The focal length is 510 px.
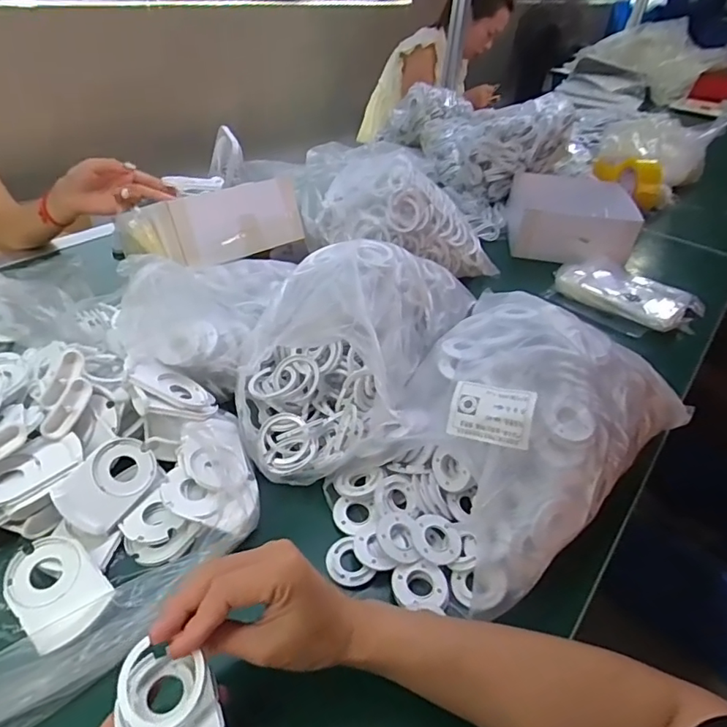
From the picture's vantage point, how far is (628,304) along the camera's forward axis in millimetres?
743

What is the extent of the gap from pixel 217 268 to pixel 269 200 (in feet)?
0.420

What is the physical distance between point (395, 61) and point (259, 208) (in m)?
1.361

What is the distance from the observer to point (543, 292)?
0.851 metres

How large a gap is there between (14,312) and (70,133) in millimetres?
1587

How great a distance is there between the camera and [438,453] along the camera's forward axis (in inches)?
19.05

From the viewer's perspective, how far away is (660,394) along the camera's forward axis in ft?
1.745

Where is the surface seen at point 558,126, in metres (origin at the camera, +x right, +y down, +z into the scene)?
(0.370, -0.451, 0.981)

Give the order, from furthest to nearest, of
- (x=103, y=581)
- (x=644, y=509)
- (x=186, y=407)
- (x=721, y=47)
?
1. (x=721, y=47)
2. (x=644, y=509)
3. (x=186, y=407)
4. (x=103, y=581)

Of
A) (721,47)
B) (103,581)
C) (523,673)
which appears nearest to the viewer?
(523,673)

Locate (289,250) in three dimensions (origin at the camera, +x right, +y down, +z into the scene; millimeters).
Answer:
(-121, -185, 834)

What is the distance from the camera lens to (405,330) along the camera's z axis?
52.7 centimetres

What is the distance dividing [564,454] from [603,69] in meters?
2.162

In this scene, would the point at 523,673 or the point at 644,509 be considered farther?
the point at 644,509

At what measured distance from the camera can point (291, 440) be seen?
51.9 centimetres

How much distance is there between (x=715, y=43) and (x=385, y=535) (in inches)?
89.44

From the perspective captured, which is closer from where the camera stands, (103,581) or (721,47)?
(103,581)

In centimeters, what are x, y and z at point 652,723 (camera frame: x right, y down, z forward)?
(16.6, 20.7, 30.4)

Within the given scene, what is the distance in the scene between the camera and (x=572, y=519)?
42.9 centimetres

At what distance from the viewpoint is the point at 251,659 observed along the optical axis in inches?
12.26

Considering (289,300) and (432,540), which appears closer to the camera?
(432,540)

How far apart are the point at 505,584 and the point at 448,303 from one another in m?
0.316

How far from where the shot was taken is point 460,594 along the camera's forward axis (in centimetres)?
42.5
